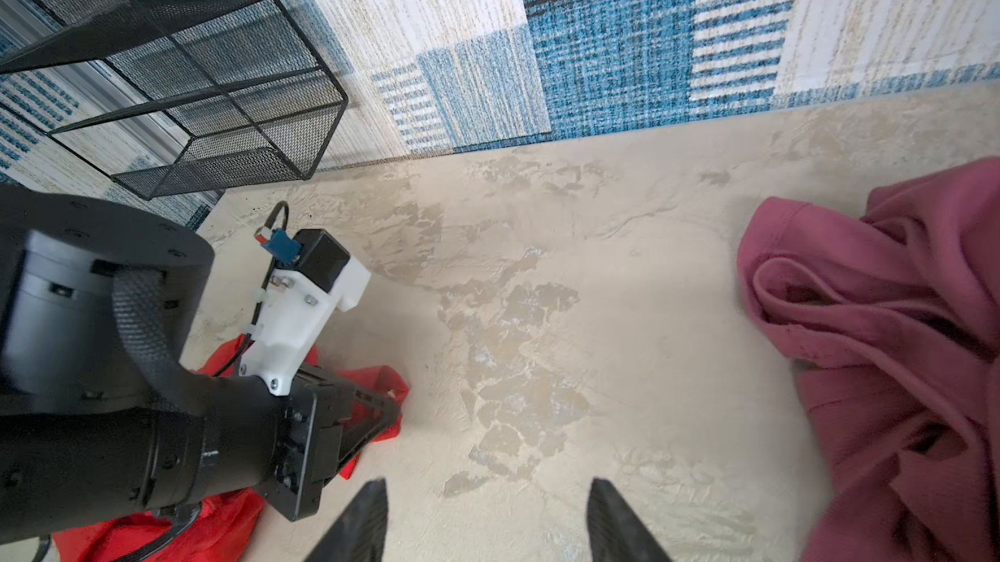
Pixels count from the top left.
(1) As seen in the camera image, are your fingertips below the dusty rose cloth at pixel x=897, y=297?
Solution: yes
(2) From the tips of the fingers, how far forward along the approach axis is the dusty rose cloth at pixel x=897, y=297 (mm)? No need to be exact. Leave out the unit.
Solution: 106
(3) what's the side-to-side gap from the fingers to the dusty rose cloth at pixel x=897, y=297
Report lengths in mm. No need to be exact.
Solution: 209 right
